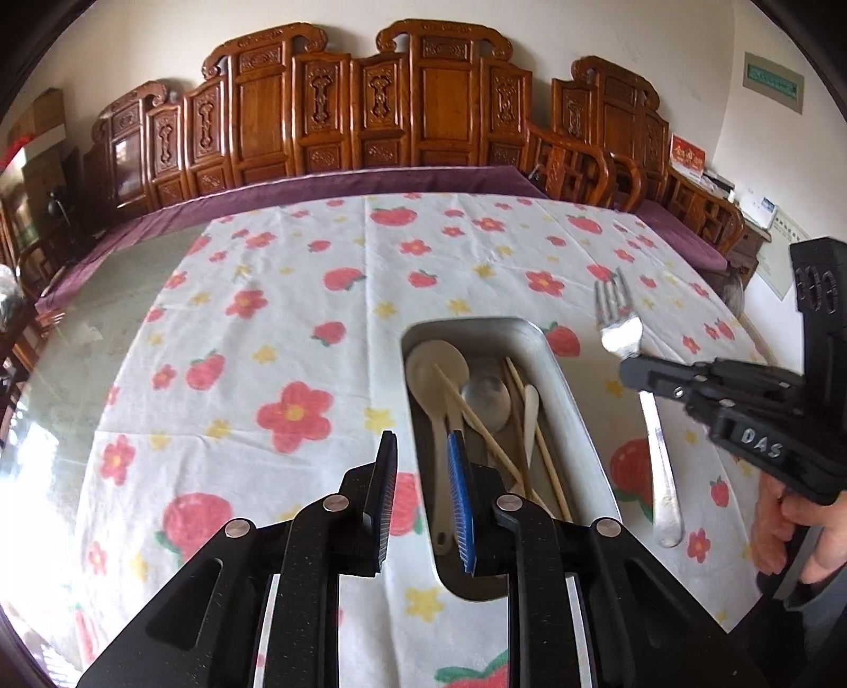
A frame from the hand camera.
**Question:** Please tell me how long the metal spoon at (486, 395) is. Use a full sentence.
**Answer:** The maximum extent of the metal spoon at (486, 395) is roughly 4.9 centimetres.

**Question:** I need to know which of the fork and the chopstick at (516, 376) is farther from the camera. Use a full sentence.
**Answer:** When the fork and the chopstick at (516, 376) are compared by camera distance, the farther is the chopstick.

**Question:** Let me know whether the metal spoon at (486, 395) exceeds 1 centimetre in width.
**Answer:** yep

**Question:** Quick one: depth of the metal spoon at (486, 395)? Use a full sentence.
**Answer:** The distance between the lens and the metal spoon at (486, 395) is 26.1 centimetres.

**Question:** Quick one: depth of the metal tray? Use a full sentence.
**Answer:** In this image, the depth of the metal tray is roughly 28.9 centimetres.

